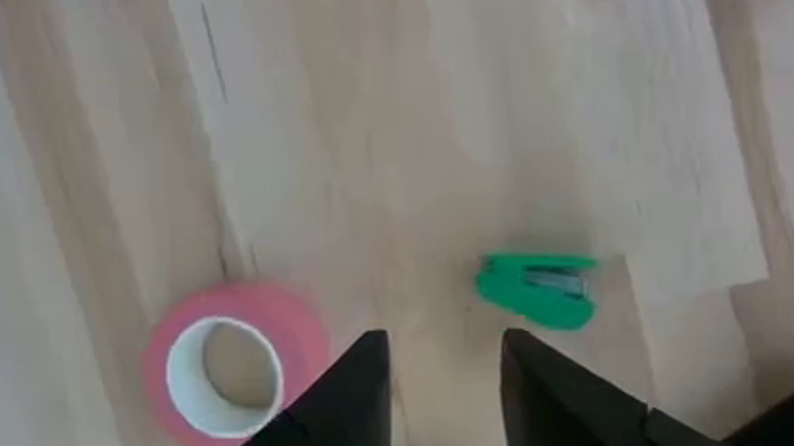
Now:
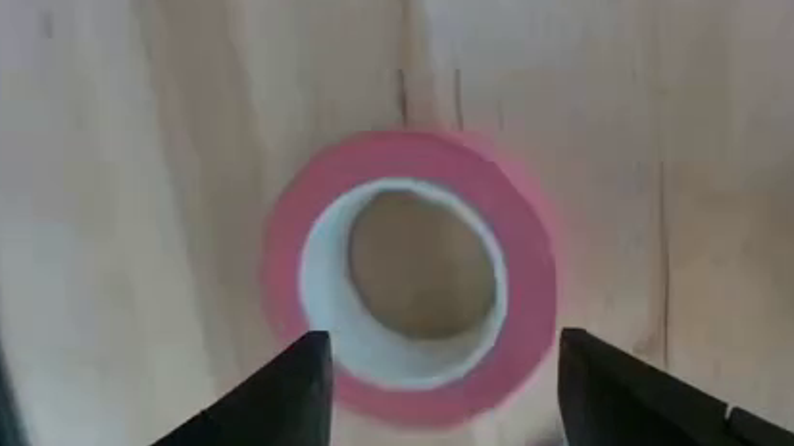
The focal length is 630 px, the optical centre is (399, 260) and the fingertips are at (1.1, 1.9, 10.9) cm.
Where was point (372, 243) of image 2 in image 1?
[214, 353]
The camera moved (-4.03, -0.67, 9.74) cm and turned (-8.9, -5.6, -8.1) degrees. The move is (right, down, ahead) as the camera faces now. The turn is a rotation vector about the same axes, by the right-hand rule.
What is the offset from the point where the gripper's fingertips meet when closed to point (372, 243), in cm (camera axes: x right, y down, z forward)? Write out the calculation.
In image 1: (214, 353)
Lens distortion: small
With the camera's turn undone = (214, 353) rotated by (8.9, 5.6, 8.1) degrees = (276, 232)
Parallax in x = 276 - 372 = -96 px
Pixels from centre = 276 - 399 = -123 px
Depth = (focal length × move right - pixels from centre × move ahead) / parallax = (630 × (-4.03) - (-123) × 9.74) / (-96) = (-2538.9 - (-1198.02)) / (-96) = -1340.88 / (-96) = 14.0 cm
Right of the camera = (x - centre x) × depth / focal length = (372 - 399) × 14.0 / 630 = -0.6 cm
Down from the camera = (y - centre y) × depth / focal length = (243 - 260) × 14.0 / 630 = -0.4 cm
Offset = (right, down, depth) - fingertips = (-0.6, -0.4, 14.0) - (1.1, 1.9, 10.9) = (-1.7, -2.3, 3.1) cm
Between the fingers? no
